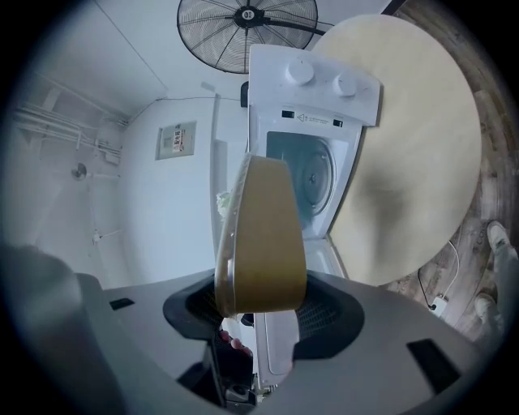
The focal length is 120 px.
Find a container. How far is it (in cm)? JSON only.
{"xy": [261, 242], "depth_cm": 7.9}
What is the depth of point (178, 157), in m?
1.19
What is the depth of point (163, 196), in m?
1.21
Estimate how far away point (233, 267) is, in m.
0.07
